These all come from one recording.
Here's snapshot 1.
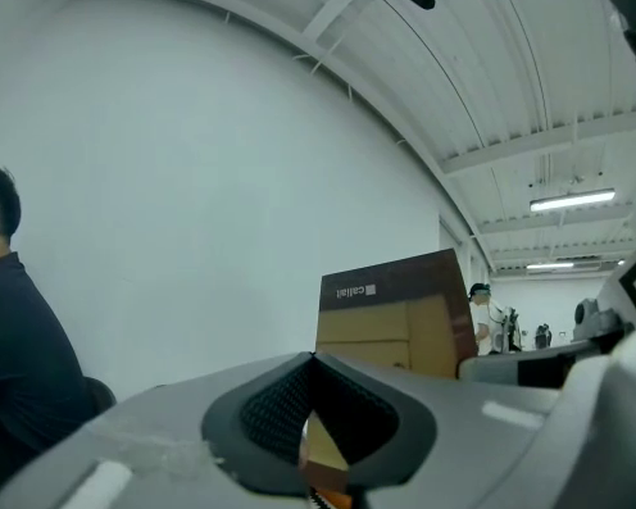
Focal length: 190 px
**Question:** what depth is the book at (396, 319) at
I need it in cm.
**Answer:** 18.5

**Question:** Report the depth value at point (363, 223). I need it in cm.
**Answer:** 126.0

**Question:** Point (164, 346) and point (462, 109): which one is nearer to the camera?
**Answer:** point (164, 346)

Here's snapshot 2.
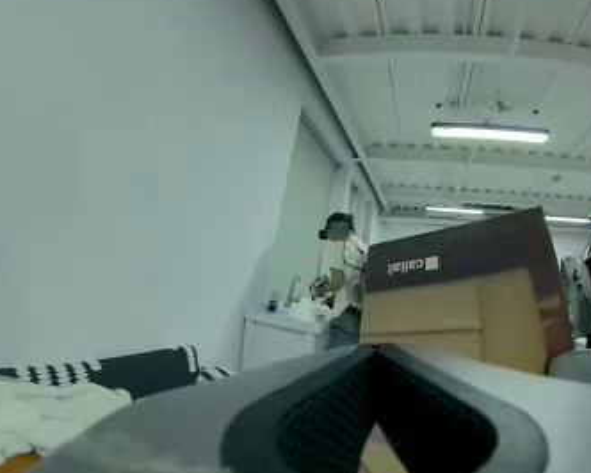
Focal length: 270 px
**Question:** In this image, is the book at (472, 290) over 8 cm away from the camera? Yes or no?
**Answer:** yes

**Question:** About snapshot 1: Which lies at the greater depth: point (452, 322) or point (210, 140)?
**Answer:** point (210, 140)

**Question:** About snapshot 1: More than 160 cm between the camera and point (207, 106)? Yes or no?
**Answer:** no

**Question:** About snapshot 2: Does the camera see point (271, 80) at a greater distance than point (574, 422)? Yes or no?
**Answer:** yes

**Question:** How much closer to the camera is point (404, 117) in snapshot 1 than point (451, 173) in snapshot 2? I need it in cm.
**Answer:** 186.4

